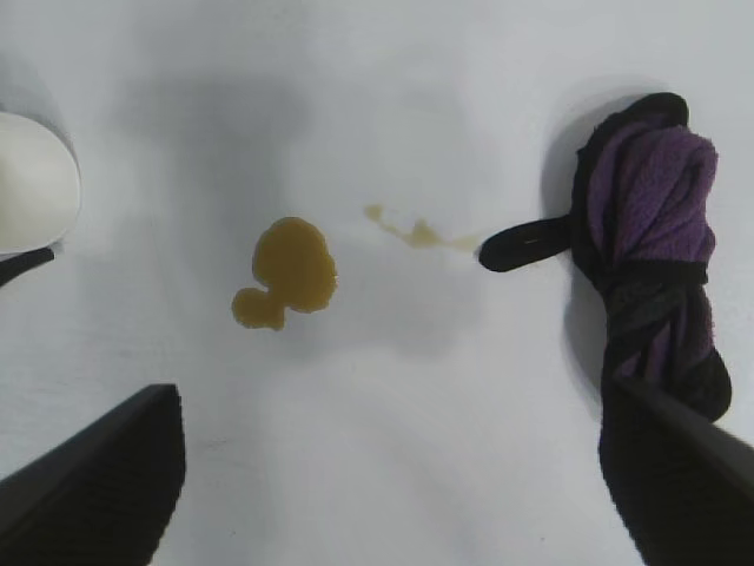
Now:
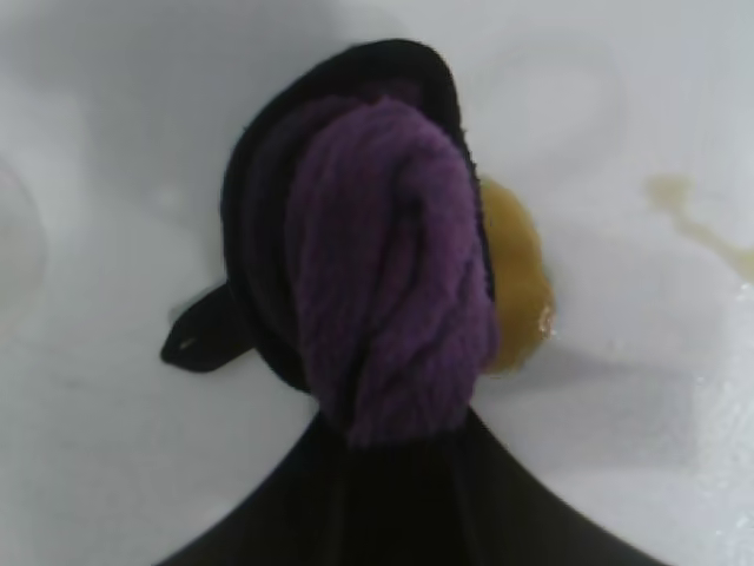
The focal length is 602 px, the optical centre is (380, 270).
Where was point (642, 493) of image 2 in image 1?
[397, 360]
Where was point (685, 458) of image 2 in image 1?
[414, 338]
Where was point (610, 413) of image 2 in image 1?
[376, 322]
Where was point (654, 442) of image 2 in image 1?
[399, 333]
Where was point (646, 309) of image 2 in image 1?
[385, 267]
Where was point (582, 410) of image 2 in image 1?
[363, 324]
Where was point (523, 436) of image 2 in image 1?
[337, 343]
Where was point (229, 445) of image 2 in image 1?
[191, 375]
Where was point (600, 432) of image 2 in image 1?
[373, 333]
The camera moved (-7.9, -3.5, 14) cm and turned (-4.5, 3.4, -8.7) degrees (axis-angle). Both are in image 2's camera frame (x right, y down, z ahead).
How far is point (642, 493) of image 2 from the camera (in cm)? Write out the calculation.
Same point in image 1: (397, 360)
Lens distortion: small
Without the rotation = (397, 360) rotated by (4.5, -3.4, 8.7) degrees = (351, 311)
Shift in x = 351 - 642 = -291 px
Pixels from centre = 351 - 380 = -29 px
Depth = (focal length · move right - pixels from centre · move ahead) / shift = (602 · (-7.9) - (-29) · 14) / (-291) = (-4755.8 - (-406)) / (-291) = -4349.8 / (-291) = 14.9 cm
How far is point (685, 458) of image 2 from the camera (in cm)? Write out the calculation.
Same point in image 1: (414, 338)
Lens distortion: small
Without the rotation = (414, 338) rotated by (4.5, -3.4, 8.7) degrees = (371, 292)
Shift in x = 371 - 685 = -314 px
Pixels from centre = 371 - 380 = -9 px
Depth = (focal length · move right - pixels from centre · move ahead) / shift = (602 · (-7.9) - (-9) · 14) / (-314) = (-4755.8 - (-126)) / (-314) = -4629.8 / (-314) = 14.7 cm
